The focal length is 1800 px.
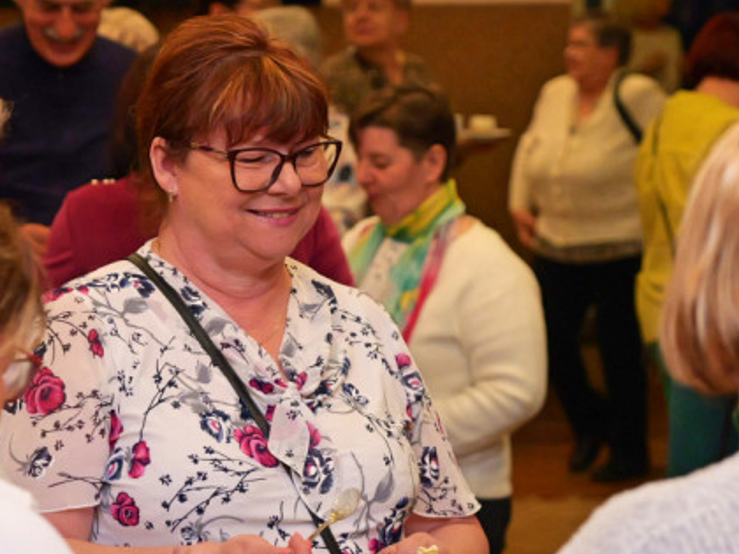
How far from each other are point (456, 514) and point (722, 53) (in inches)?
118

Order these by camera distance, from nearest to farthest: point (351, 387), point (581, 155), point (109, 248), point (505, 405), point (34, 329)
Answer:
1. point (34, 329)
2. point (351, 387)
3. point (109, 248)
4. point (505, 405)
5. point (581, 155)

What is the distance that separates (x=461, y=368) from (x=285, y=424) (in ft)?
4.88

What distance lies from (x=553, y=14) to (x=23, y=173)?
14.4ft

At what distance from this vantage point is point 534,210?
7.66 metres

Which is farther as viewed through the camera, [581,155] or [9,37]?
[581,155]

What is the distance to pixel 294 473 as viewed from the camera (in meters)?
2.30

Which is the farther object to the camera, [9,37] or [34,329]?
[9,37]

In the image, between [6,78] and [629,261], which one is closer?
[6,78]

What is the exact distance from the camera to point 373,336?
2528 mm

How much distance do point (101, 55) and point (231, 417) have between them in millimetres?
2218

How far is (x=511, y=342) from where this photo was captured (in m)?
3.74

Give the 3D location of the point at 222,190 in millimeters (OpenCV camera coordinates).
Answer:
(-196, -115, 2390)

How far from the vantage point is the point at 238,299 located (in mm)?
2458

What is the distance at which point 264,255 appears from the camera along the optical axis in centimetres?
241

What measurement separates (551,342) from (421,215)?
338 cm

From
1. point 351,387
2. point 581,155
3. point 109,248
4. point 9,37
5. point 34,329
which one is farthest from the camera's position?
point 581,155

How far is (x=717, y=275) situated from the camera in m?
1.37

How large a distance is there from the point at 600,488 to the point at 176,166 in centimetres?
469

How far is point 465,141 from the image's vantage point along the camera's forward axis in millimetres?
6768

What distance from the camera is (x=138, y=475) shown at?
228 cm

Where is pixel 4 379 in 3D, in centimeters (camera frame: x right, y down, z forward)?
(-31, 9, 150)

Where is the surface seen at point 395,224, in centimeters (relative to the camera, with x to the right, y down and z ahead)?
(6, -12, 397)
